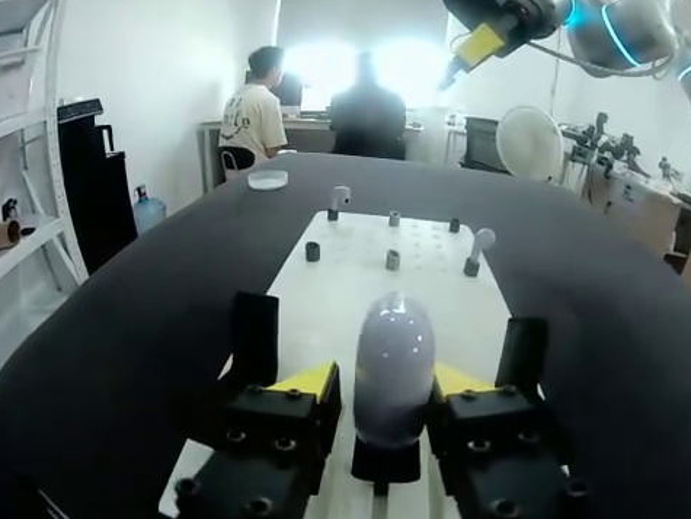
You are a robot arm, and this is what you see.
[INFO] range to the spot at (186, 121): 76 in
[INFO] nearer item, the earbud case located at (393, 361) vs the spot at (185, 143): the earbud case located at (393, 361)
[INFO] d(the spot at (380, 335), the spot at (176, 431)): 4 in
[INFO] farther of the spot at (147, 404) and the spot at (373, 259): the spot at (373, 259)
